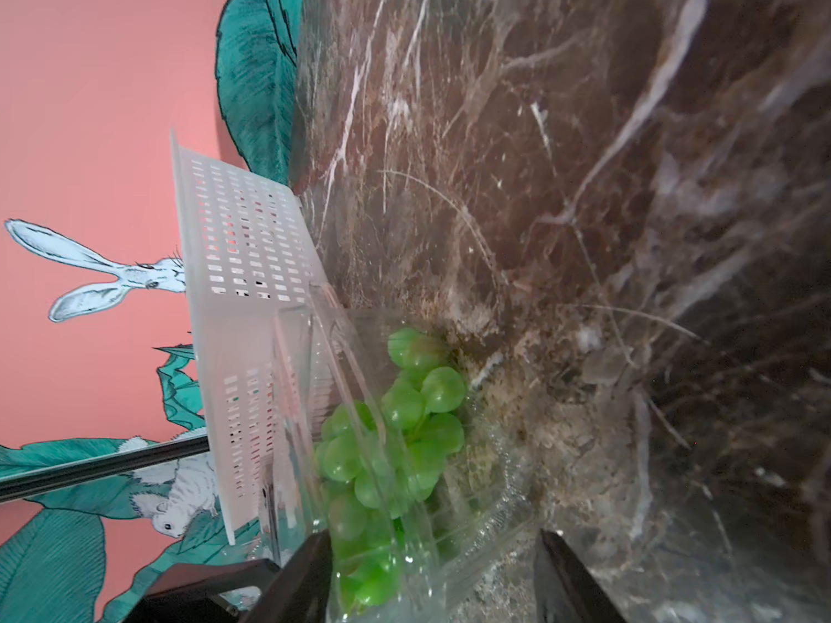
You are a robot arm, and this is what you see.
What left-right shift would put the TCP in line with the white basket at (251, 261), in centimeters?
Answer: left: 13.5 centimeters
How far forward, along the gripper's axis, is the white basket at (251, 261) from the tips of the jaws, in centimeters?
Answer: 21.1 centimeters
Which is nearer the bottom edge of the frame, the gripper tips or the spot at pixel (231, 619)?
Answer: the spot at pixel (231, 619)
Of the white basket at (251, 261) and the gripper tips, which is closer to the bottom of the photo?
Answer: the gripper tips
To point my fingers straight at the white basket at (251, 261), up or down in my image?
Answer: up
